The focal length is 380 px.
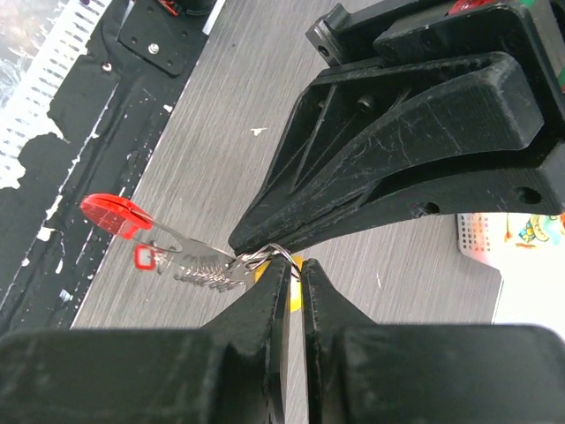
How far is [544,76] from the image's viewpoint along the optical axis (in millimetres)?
85

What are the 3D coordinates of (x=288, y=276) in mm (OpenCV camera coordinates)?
(2, 21, 124)

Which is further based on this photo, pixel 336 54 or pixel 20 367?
pixel 336 54

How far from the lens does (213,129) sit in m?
0.457

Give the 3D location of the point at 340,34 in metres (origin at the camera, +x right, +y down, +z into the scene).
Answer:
(0.023, -0.069, 0.148)

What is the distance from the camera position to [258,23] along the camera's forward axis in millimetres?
489

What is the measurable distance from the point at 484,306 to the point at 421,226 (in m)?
0.248

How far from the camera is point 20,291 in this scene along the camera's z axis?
0.360 m

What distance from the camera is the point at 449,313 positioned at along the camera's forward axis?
674 mm

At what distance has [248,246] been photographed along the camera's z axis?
0.159 m

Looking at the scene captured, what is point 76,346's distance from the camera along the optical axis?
35 mm

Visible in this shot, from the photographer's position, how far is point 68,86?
382 millimetres

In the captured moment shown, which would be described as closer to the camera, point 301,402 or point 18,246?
point 18,246

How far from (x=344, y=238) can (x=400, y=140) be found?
0.452 meters

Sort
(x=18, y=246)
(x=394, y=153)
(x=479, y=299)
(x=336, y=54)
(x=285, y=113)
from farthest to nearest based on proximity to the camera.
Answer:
(x=479, y=299) > (x=285, y=113) > (x=18, y=246) > (x=336, y=54) > (x=394, y=153)

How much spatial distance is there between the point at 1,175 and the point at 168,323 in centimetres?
21.4

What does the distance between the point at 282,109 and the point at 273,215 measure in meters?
0.379
